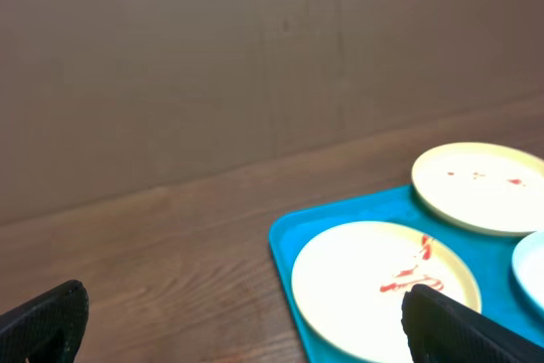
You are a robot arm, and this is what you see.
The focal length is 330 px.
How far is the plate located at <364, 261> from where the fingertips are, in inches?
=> Estimated at 13.4 in.
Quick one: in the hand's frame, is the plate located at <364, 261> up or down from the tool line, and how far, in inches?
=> Shift 7.5 in down.
